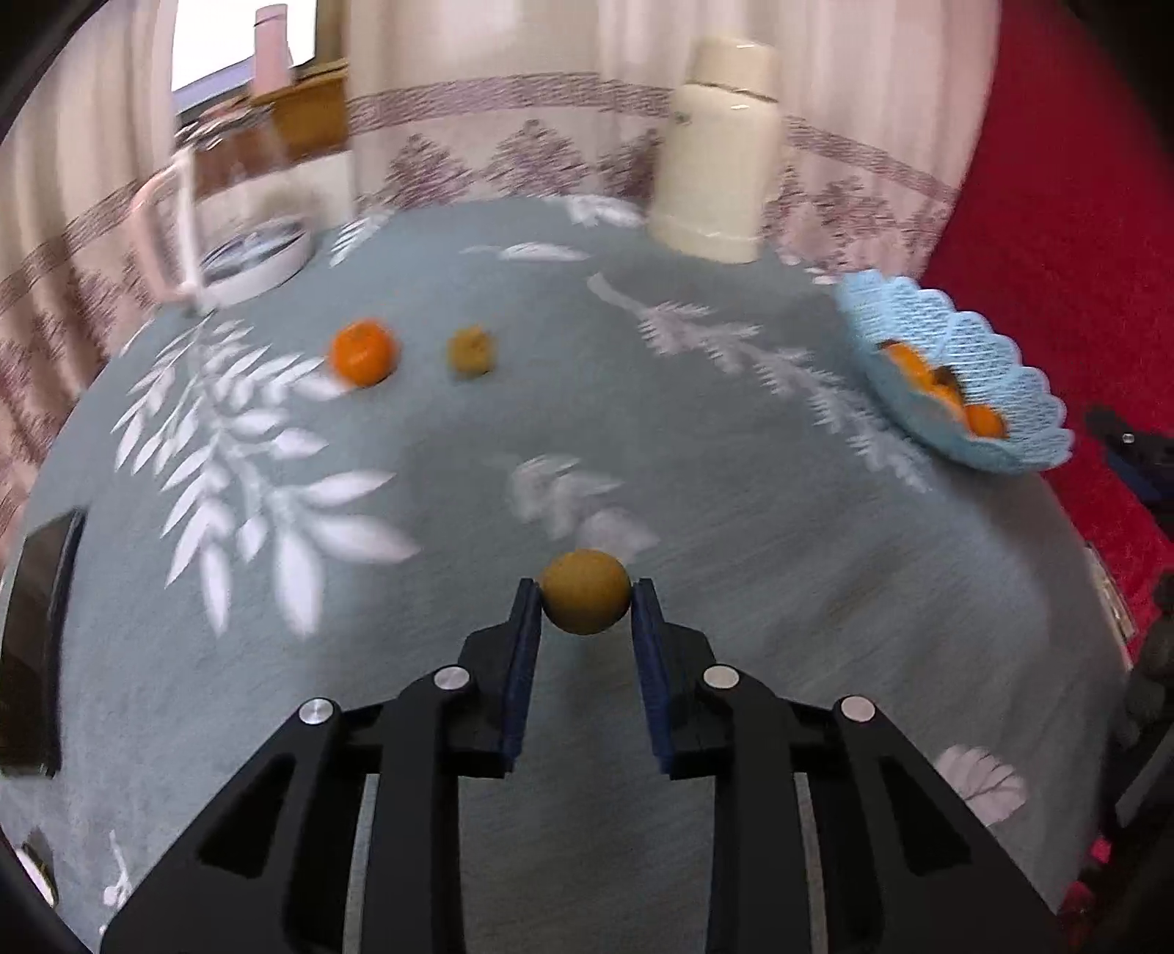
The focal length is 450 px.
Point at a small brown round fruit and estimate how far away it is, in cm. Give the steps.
Pixel: (587, 590)
Edge pixels: (574, 551), (599, 633)
Size in the image = √((599 - 574)² + (633 - 551)²) = 86 px
Physical size ≈ 2.3 cm
Depth = focal length · physical size / size in the image = 450 · 2.3 / 86 = 12.0 cm
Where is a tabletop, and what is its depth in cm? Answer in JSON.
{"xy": [771, 528], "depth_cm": 18.1}
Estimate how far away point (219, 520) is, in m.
0.160
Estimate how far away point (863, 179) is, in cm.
56.9
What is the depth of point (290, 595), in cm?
14.3
